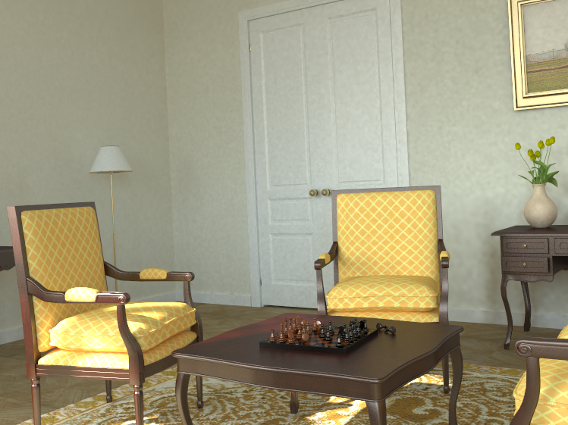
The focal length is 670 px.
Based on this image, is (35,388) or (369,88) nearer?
(35,388)

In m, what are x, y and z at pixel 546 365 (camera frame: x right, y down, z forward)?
(0.75, 0.44, 1.98)

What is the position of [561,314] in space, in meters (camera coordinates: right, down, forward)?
(2.02, 0.74, 5.04)

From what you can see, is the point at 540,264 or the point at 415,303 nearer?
the point at 415,303

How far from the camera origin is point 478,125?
526 cm

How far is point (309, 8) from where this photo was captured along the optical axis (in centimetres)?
598

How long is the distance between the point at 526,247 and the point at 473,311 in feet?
3.69

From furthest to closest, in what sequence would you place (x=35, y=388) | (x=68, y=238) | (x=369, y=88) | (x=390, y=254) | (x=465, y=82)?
(x=369, y=88), (x=465, y=82), (x=390, y=254), (x=68, y=238), (x=35, y=388)

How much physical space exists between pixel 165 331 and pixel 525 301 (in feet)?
9.69

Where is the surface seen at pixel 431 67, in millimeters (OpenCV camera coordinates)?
(1184, -1163, 5428)

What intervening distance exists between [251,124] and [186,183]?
988 mm

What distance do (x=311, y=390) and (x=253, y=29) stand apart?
4.65m

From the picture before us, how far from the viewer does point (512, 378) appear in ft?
12.5

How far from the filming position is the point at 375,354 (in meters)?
2.47

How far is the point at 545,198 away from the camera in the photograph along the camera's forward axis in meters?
4.61

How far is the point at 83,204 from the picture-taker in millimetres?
3486

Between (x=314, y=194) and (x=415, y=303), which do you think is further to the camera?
(x=314, y=194)

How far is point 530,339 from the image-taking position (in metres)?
1.74

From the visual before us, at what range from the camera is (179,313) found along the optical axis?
321 cm

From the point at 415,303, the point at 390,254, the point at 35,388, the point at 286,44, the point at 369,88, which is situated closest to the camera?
the point at 35,388

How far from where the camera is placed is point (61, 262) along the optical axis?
3166mm

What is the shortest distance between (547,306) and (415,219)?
1654 mm

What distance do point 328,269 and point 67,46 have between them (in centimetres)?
303
